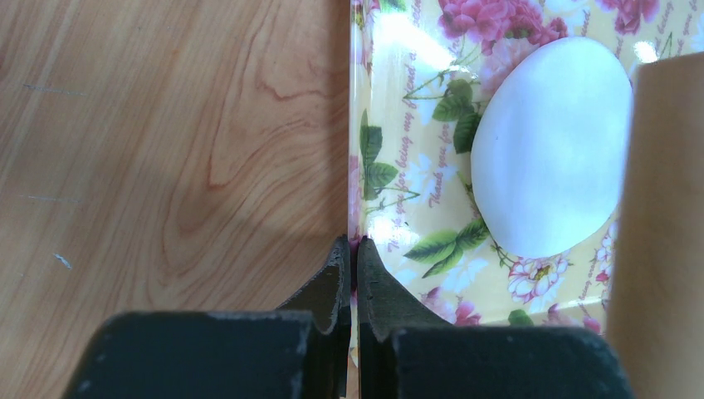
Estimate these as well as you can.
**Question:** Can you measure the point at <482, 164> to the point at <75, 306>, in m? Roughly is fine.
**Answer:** 0.17 m

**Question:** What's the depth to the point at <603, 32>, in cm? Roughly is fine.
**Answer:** 15 cm

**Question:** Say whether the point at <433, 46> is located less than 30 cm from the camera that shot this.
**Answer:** yes

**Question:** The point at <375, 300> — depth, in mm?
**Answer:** 84 mm

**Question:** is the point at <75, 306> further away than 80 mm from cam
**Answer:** yes

